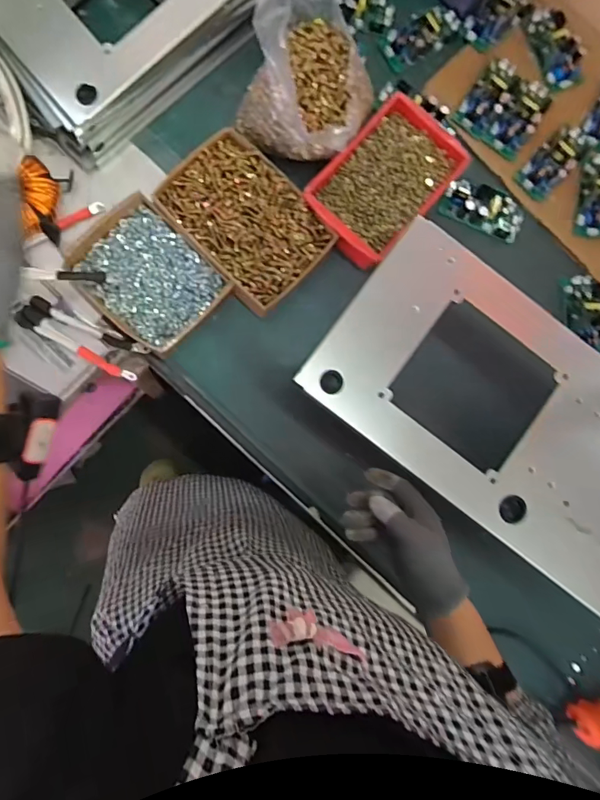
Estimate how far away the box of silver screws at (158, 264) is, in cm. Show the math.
Edges: (92, 226), (197, 326)
Physical size ≈ 19.0 cm
Size in pixels = √((197 − 92)² + (326 − 226)²) = 145 px
Focal length ≈ 470 px
Distance = focal length × physical size / size in pixels = 470 × 19.0 / 145 = 61.6 cm
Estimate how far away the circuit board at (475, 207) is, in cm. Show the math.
Edges: (443, 194), (520, 229)
Physical size ≈ 11.9 cm
Size in pixels = √((520 − 443)² + (229 − 194)²) = 85 px
Distance = focal length × physical size / size in pixels = 470 × 11.9 / 85 = 65.8 cm
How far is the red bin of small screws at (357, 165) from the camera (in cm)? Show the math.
Edges: (448, 131), (338, 248)
Physical size ≈ 21.4 cm
Size in pixels = √((448 − 338)² + (248 − 131)²) = 161 px
Distance = focal length × physical size / size in pixels = 470 × 21.4 / 161 = 62.5 cm
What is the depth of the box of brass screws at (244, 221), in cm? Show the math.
Edges: (191, 154), (302, 279)
Physical size ≈ 21.9 cm
Size in pixels = √((302 − 191)² + (279 − 154)²) = 167 px
Distance = focal length × physical size / size in pixels = 470 × 21.9 / 167 = 61.6 cm
